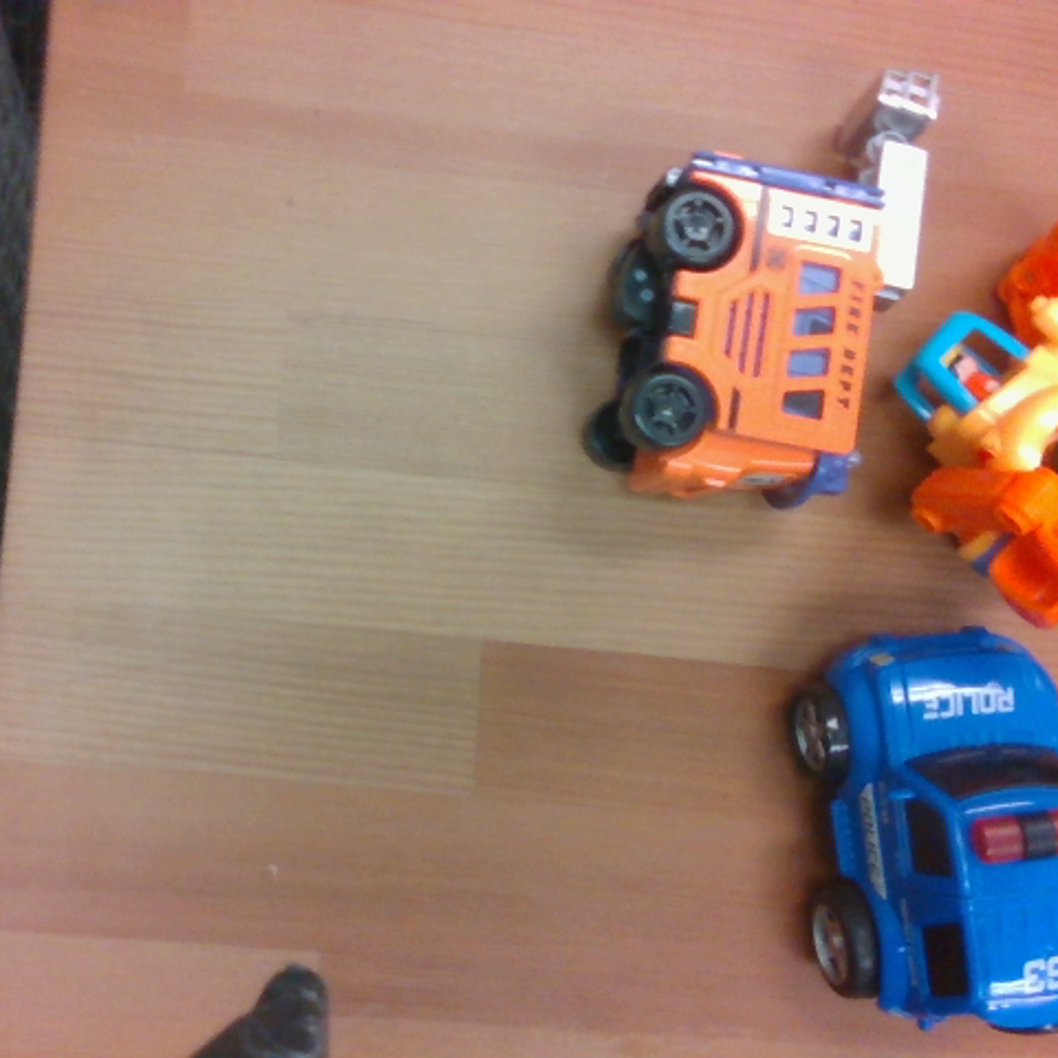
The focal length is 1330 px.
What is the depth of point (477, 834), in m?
0.358
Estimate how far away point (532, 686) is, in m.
0.363
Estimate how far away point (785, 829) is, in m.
0.367
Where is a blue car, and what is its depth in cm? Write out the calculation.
Location: (946, 915)
Edges: (924, 637), (960, 1012)
Apparent size = sqrt((960 - 924)^2 + (1012 - 637)^2) = 377 px
Actual size: about 9.2 cm
Distance from the camera = focal length * actual size / apparent size = 1330 * 9.2 / 377 = 32.5 cm
